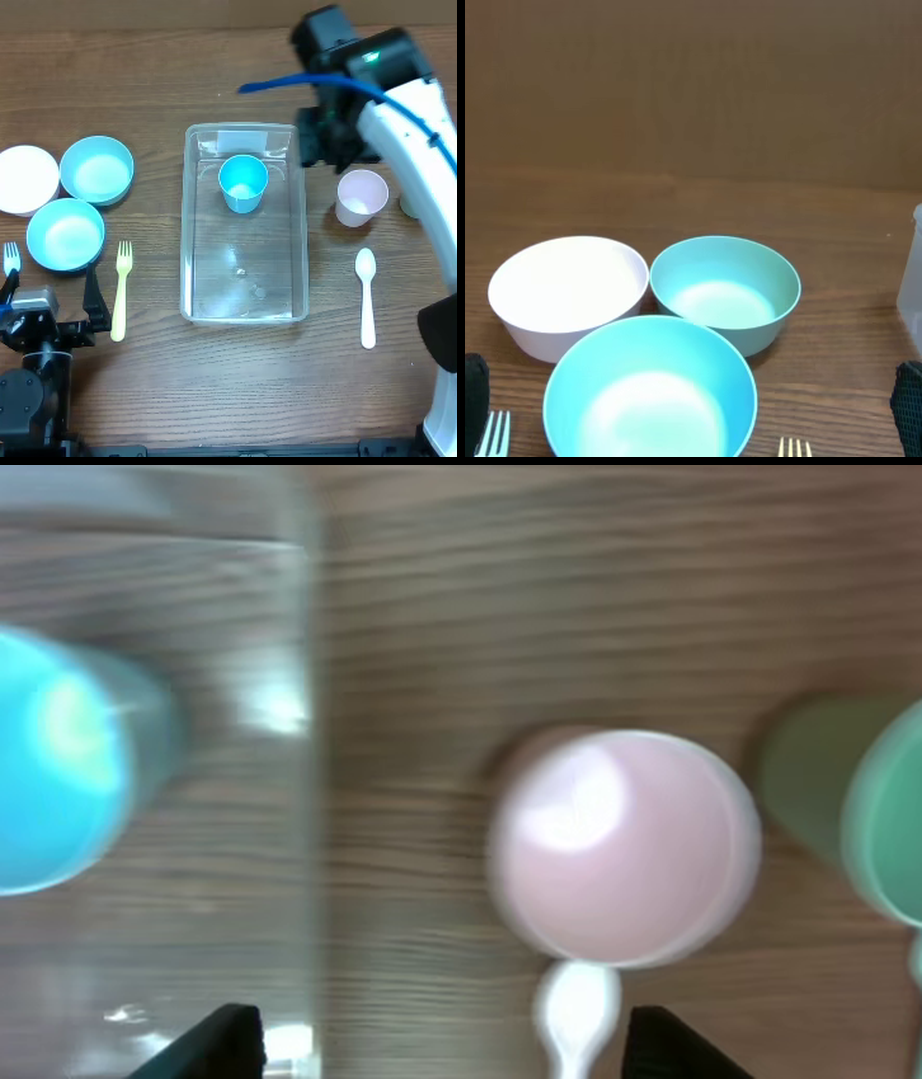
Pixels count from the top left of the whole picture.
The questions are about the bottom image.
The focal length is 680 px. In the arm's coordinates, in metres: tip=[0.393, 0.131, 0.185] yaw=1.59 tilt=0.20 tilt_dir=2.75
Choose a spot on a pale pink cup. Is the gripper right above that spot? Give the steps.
Pale pink cup: at (625, 849)
Where the gripper would land: (396, 770)
Error right in the picture ≈ 0.076 m
Error up in the picture ≈ -0.015 m
Picture right, in the arm's axes = (cos(yaw), sin(yaw)) = (cos(1.59), sin(1.59)) = (-0.019, 1.000)
Picture up, in the arm's axes = (-sin(yaw), cos(yaw)) = (-1.000, -0.019)
Move = error right × picture right + error up × picture up = 0.076 × (-0.019, 1.000) + (-0.015) × (-1.000, -0.019) = (0.014, 0.076) m
Goal = tip + move = (0.393, 0.131) + (0.014, 0.076) = (0.407, 0.207) m
Length of the move = √(0.014² + 0.076²) = 0.077 m
Lined up (within 0.02 m)? 0.077 ≥ 0.02, so no
